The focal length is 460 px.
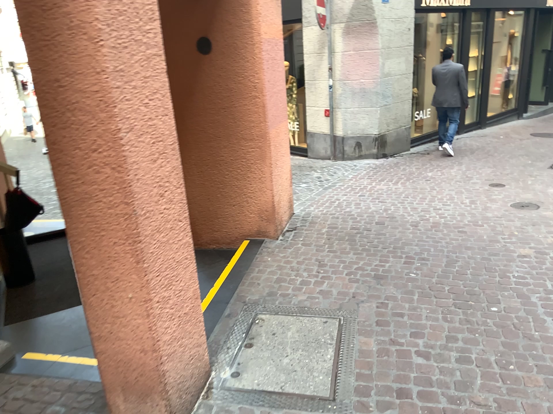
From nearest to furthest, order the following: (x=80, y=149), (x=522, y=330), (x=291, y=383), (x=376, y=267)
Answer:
1. (x=80, y=149)
2. (x=291, y=383)
3. (x=522, y=330)
4. (x=376, y=267)

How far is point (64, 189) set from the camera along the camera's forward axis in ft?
5.63

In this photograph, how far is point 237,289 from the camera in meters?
3.32

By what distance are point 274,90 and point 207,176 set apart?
3.26 feet

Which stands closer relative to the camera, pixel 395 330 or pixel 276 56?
pixel 395 330

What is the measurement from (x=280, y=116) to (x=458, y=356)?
2.66 m

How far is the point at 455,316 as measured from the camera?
2.82 m

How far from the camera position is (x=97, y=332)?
6.27 feet

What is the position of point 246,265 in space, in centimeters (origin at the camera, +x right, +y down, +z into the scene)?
(-21, 47, 372)

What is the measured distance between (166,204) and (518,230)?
3.67 meters

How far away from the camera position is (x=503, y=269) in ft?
11.4

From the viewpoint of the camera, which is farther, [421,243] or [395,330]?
[421,243]

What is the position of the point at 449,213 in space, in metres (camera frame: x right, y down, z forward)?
(1.87, 0.07, 4.83)

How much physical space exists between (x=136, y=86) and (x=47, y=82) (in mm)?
294

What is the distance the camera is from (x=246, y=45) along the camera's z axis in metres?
3.76

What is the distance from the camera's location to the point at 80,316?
3.39 meters

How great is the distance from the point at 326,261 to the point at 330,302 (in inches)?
27.4

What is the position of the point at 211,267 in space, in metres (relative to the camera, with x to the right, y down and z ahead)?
(-0.52, 0.52, 3.99)

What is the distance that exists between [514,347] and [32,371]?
2.61 m

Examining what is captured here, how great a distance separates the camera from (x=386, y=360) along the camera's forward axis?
243 cm

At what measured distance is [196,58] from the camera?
12.8 feet

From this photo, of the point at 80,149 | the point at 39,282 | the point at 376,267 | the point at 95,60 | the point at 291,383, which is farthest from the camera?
the point at 39,282

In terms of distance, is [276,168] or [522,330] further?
[276,168]
